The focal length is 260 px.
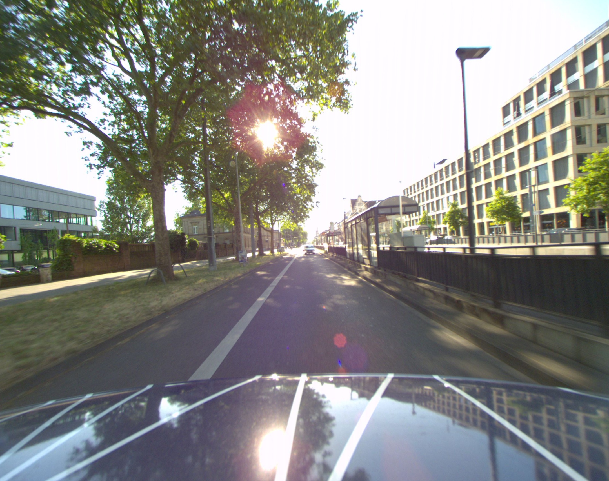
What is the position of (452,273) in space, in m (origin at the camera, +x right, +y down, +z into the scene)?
(2.95, 0.67, 5.10)

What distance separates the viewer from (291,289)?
9.29m

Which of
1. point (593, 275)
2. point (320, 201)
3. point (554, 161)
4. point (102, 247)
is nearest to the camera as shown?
point (593, 275)

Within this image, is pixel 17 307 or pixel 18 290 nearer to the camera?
pixel 17 307

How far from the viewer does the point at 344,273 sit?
1359 centimetres

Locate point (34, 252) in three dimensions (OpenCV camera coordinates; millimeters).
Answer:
(-48954, 2203, 46554)

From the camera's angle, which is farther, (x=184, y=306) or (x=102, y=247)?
(x=102, y=247)

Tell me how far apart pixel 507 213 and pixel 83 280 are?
4838 centimetres

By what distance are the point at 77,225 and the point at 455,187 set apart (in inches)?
3381

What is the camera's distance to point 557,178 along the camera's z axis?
36.3m

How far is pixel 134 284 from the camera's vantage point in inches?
481

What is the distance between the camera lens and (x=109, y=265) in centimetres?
1985

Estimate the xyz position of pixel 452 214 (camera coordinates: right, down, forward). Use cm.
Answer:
(2849, -487, 4946)

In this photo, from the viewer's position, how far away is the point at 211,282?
11.3 m

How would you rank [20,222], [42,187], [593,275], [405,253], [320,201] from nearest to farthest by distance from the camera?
[593,275] → [405,253] → [320,201] → [20,222] → [42,187]

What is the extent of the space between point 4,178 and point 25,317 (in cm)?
5727

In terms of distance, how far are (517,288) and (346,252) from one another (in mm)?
15338

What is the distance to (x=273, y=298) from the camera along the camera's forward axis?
310 inches

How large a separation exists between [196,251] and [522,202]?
170 ft

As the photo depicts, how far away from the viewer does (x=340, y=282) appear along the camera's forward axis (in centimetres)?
1046

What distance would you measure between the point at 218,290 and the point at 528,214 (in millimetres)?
50621

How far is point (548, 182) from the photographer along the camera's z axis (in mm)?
37724

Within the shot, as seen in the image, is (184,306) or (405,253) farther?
(405,253)
